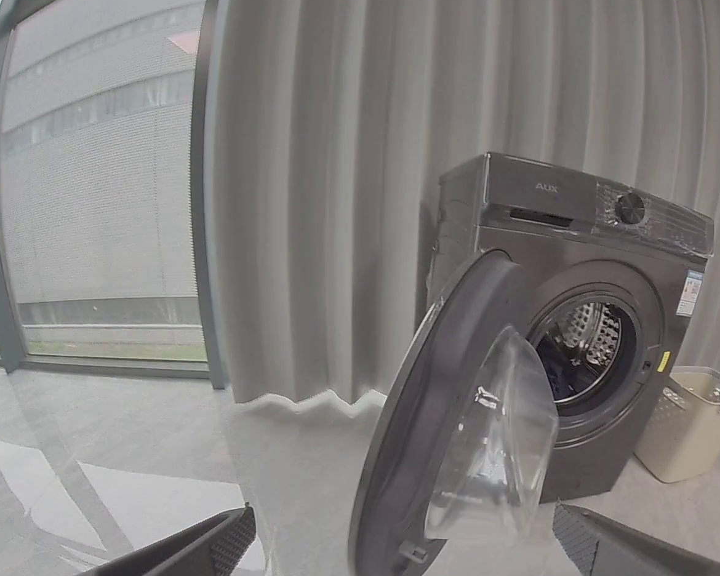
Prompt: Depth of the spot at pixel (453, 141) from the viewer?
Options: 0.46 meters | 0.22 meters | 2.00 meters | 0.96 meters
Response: 0.96 meters

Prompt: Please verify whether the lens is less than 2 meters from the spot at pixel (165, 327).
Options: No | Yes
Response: Yes

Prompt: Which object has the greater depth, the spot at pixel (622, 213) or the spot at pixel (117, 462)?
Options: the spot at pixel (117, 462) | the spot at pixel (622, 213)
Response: the spot at pixel (117, 462)

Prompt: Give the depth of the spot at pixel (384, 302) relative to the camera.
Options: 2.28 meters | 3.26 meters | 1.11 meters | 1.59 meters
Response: 1.11 meters

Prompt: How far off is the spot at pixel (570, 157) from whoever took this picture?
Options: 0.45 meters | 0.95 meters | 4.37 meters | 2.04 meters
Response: 0.95 meters

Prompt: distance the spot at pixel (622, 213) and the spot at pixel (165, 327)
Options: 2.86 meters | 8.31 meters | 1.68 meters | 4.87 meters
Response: 1.68 meters

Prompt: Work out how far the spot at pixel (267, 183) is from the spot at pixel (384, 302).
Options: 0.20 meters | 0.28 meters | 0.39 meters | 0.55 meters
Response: 0.55 meters

